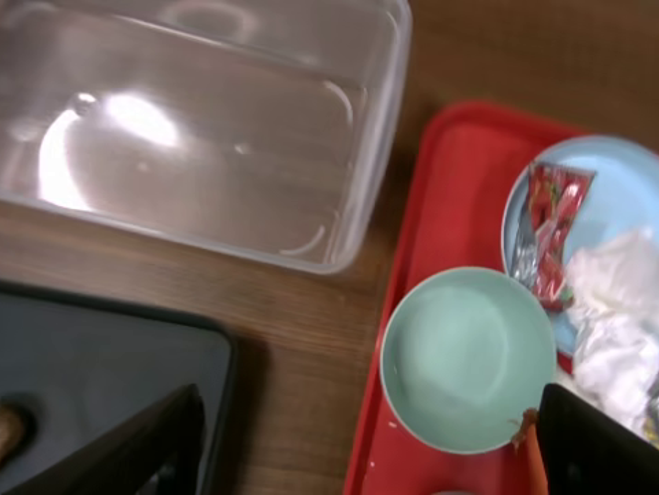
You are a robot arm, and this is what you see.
Input: Give me the depth of the light blue round plate at (467, 348). Measure in centimetres. Roughly is fine.
Output: around 34 centimetres
Input: How wide does the hand have to open to take the light blue round plate at (467, 348)? Measure in centimetres. Roughly is fine.
Output: around 12 centimetres
Input: Compute the depth of the black tray in camera coordinates. Measure in centimetres. Roughly is fine.
Output: around 30 centimetres
